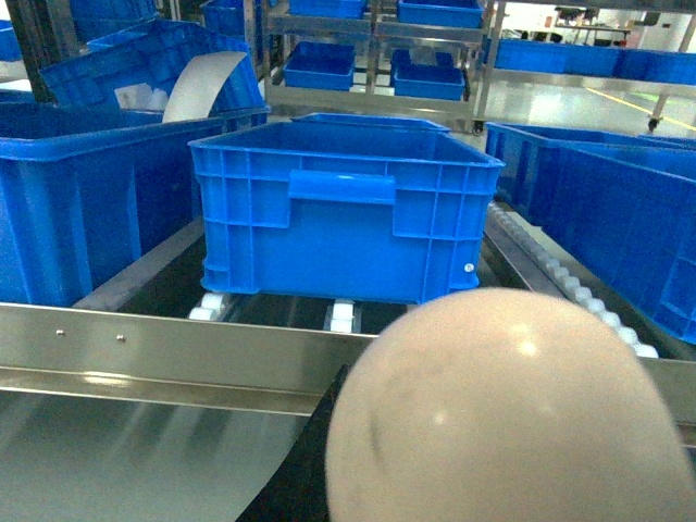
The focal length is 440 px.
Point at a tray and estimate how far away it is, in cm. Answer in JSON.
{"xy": [336, 206], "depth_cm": 44.2}
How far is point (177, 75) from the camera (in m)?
0.814
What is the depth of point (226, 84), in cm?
93.6
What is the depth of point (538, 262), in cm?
70.5
